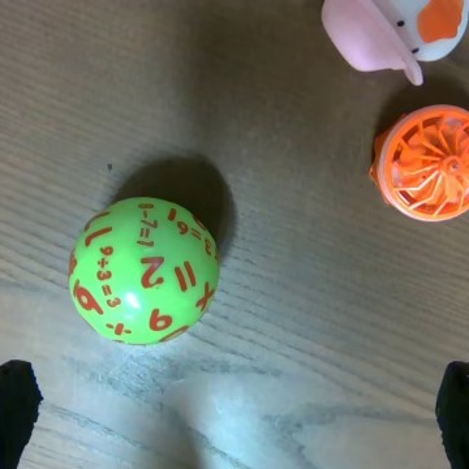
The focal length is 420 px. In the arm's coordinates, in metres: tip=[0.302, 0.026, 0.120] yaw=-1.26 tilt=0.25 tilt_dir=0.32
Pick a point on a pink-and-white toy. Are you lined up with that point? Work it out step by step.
Pink-and-white toy: at (390, 33)
Spot straight below the gripper: (228, 248)
Error right in the picture ≈ 0.061 m
Error up in the picture ≈ 0.096 m
Picture right, in the arm's axes = (cos(yaw), sin(yaw)) = (cos(-1.26), sin(-1.26)) = (0.306, -0.952)
Picture up, in the arm's axes = (-sin(yaw), cos(yaw)) = (0.952, 0.306)
Move = error right × picture right + error up × picture up = 0.061 × (0.306, -0.952) + 0.096 × (0.952, 0.306) = (0.110, -0.029) m
Target = tip + move = (0.302, 0.026) + (0.110, -0.029) = (0.412, -0.003) m
Distance to move = √(0.110² + (-0.029)²) = 0.114 m
Lined up (within 0.02 m)? 0.114 ≥ 0.02, so no
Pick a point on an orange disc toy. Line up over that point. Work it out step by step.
Orange disc toy: at (433, 164)
Spot straight below the gripper: (228, 248)
Error right in the picture ≈ 0.089 m
Error up in the picture ≈ 0.046 m
Picture right, in the arm's axes = (cos(yaw), sin(yaw)) = (cos(-1.26), sin(-1.26)) = (0.306, -0.952)
Picture up, in the arm's axes = (-sin(yaw), cos(yaw)) = (0.952, 0.306)
Move = error right × picture right + error up × picture up = 0.089 × (0.306, -0.952) + 0.046 × (0.952, 0.306) = (0.071, -0.071) m
Target = tip + move = (0.302, 0.026) + (0.071, -0.071) = (0.373, -0.045) m
Distance to move = √(0.071² + (-0.071)²) = 0.100 m
Already lined up (within 0.02 m)? 0.100 ≥ 0.02, so no
